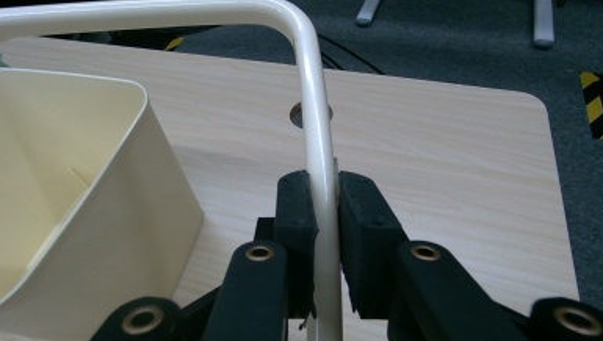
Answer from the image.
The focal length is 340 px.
How far away from the viewer does the spot at <231, 287> sit in millimetres? A rough figure will do. ~60 mm.
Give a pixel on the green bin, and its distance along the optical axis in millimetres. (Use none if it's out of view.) none
Find the bin and give the pixel. (Use none if it's out of view.) <57, 201>
